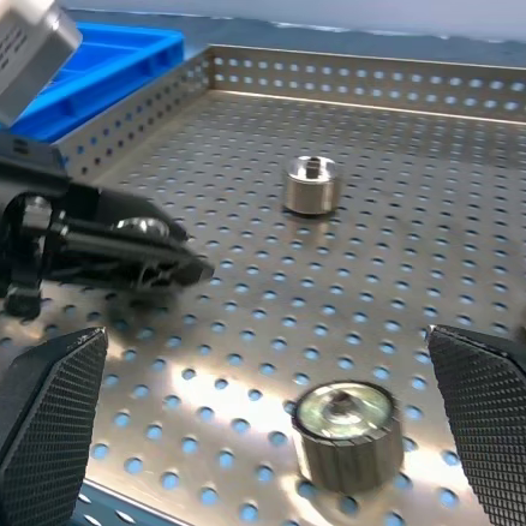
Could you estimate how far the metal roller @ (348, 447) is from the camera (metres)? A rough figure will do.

Approximately 0.15 metres

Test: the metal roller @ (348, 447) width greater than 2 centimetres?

Yes

